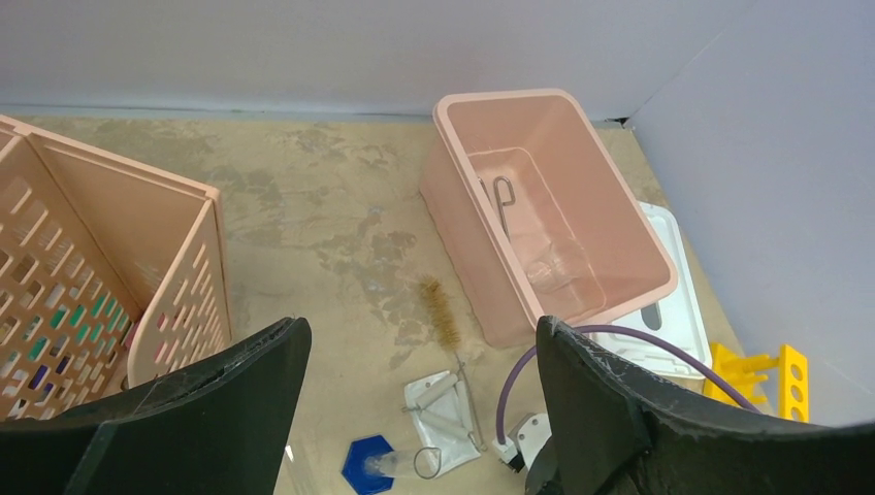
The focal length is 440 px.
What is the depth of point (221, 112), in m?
0.550
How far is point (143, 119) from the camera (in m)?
0.500
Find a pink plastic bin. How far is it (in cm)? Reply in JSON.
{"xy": [578, 265], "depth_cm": 61.5}
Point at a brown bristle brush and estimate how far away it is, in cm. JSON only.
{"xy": [432, 294], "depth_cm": 54.1}
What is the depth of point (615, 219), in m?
0.552
